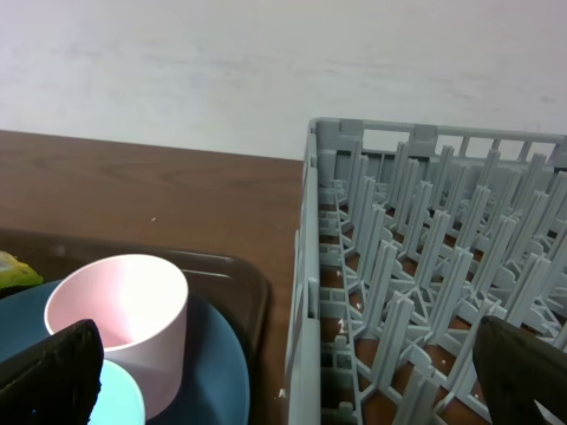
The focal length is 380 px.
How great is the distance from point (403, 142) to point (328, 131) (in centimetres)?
10.1

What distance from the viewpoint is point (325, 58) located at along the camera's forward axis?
20.92 inches

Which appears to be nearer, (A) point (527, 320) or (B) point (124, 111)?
(A) point (527, 320)

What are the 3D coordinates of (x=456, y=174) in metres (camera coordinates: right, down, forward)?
(0.214, -0.048, 0.475)

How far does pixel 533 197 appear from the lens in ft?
1.176

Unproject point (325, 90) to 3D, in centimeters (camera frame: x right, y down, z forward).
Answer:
(6.1, -17.7, 55.3)

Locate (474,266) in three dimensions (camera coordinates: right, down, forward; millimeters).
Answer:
(188, 53, 378)

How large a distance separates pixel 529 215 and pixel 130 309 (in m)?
0.365

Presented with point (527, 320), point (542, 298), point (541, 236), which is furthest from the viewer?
point (541, 236)

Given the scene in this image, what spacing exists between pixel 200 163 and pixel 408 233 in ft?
1.075

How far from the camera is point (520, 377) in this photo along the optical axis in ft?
0.261

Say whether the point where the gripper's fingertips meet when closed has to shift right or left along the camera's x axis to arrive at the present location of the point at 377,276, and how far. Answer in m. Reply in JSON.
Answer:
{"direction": "right", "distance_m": 0.072}

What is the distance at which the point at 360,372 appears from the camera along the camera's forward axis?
0.266 metres

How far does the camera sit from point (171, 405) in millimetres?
245

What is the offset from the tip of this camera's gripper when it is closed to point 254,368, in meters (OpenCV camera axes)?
(-0.020, 0.080, 0.186)

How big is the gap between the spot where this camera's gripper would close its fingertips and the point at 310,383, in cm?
6.8

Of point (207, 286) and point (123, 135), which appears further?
point (123, 135)

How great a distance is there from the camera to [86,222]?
17.03 inches

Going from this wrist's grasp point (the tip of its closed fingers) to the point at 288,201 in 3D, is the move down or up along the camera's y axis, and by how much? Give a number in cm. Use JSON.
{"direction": "up", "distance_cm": 4.9}

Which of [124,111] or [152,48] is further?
[124,111]

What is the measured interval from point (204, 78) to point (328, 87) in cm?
18.5

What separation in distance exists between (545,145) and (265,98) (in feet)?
1.264

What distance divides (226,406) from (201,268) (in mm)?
155

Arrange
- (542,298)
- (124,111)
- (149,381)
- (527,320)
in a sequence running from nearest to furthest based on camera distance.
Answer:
(149,381), (527,320), (542,298), (124,111)

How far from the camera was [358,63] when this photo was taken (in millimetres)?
528

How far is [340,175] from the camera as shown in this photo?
1.657 ft

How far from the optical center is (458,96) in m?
0.530
